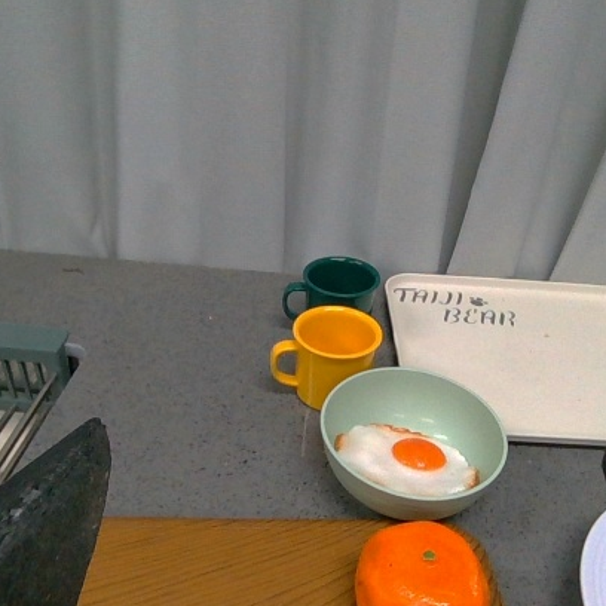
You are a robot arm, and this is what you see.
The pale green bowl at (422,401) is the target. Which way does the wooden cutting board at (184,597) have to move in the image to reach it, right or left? Right.
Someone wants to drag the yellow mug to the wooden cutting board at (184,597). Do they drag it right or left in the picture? Left.
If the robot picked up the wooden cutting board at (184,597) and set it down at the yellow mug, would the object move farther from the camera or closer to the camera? Farther.
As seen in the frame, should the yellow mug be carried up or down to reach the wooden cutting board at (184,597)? Down.
